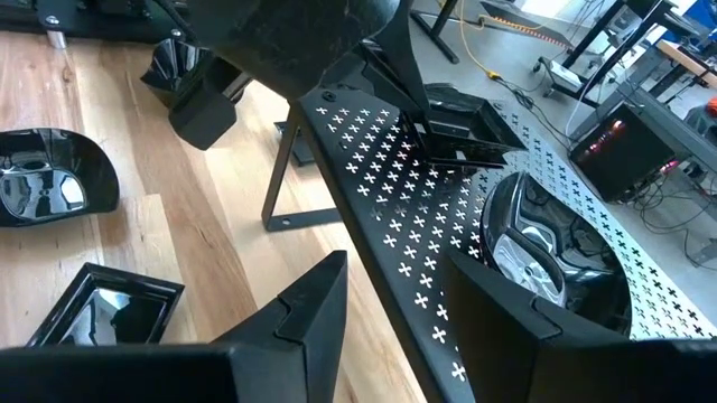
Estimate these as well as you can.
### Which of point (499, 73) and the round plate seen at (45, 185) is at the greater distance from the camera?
point (499, 73)

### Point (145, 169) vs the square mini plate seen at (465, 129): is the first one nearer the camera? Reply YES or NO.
NO

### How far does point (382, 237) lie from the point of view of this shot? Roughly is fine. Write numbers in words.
one hundred seventy-four millimetres

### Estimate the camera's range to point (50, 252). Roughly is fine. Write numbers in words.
two hundred forty-one millimetres

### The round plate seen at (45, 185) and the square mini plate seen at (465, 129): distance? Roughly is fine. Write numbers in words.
two hundred eighty-eight millimetres

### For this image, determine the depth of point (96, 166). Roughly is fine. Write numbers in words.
two hundred sixty-six millimetres

